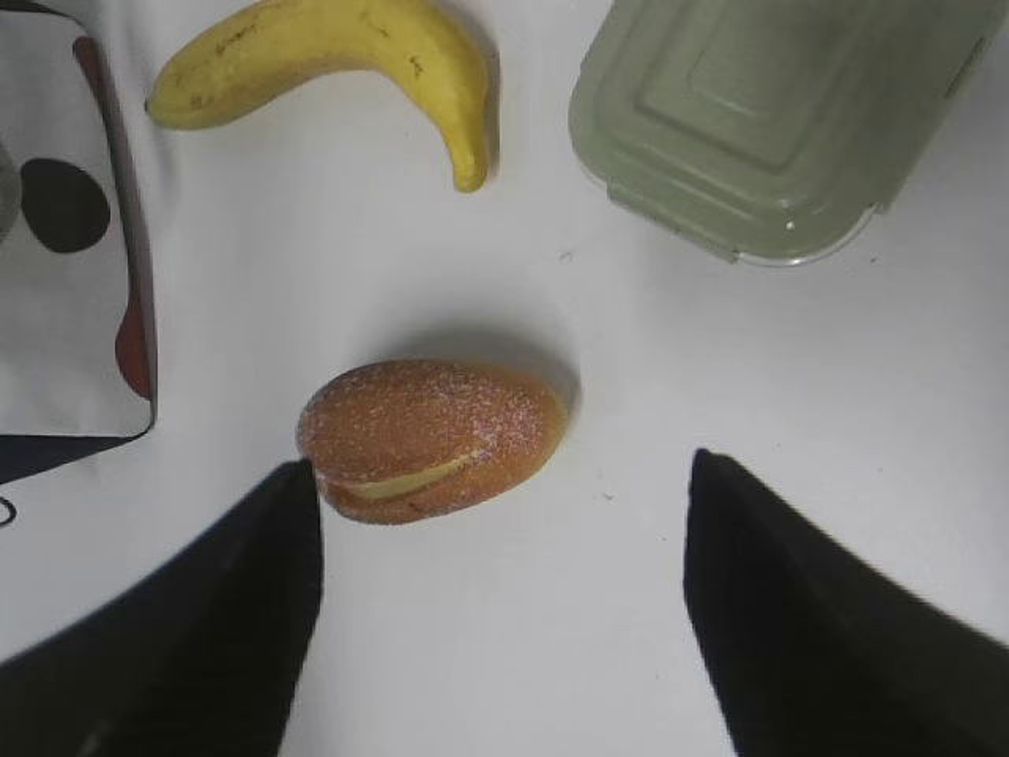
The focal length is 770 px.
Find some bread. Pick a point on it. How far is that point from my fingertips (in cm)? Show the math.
Where the fingertips would meet: at (500, 512), depth ≈ 12.1 cm
Bread: at (429, 437), depth ≈ 27.5 cm
Ahead = object depth - fingertip depth = 27.5 - 12.1 = 15.4 cm
Right of the fingertips ≈ -2.7 cm
Down from the fingertips ≈ 0.6 cm
Straight-line distance = √(ahead² + right² + down²) = √(15.4² + (-2.7)² + 0.6²) = 15.6 cm
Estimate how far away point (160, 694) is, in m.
0.066
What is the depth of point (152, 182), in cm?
42.2
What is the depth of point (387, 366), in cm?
28.9
